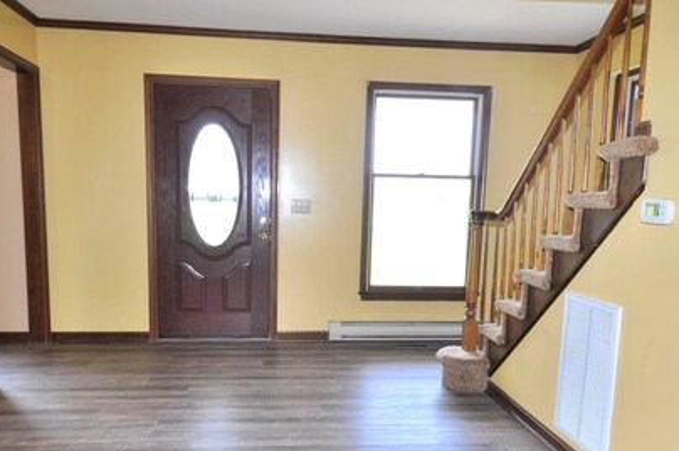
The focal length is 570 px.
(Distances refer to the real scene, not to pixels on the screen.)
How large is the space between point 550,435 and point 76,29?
14.3ft

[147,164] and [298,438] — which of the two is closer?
[298,438]

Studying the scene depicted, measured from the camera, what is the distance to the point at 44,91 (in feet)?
14.8

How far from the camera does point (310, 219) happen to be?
4.86 meters

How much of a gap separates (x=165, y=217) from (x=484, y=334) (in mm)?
2720

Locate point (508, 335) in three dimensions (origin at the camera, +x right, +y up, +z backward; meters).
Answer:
(1.03, -0.68, -3.47)

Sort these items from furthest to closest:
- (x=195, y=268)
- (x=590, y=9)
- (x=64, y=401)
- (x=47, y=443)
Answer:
(x=195, y=268), (x=590, y=9), (x=64, y=401), (x=47, y=443)

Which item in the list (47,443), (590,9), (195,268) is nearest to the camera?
(47,443)

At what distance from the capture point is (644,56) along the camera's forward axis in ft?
7.85

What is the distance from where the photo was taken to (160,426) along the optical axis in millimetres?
2994

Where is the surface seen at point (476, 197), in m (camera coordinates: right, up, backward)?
(1.17, 0.23, -4.97)

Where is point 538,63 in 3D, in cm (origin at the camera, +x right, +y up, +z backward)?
(167, 135, -497)

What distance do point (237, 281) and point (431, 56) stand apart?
97.6 inches

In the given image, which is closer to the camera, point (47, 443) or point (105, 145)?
point (47, 443)

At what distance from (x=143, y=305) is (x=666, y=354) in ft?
12.7

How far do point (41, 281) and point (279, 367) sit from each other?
2099mm

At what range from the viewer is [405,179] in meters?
4.95

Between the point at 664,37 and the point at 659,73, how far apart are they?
13 cm

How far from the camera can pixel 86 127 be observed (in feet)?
15.0

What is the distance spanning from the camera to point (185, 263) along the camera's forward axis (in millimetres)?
4783

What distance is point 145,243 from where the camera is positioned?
4.68m

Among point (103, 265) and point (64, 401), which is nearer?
point (64, 401)

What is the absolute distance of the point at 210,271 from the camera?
480cm
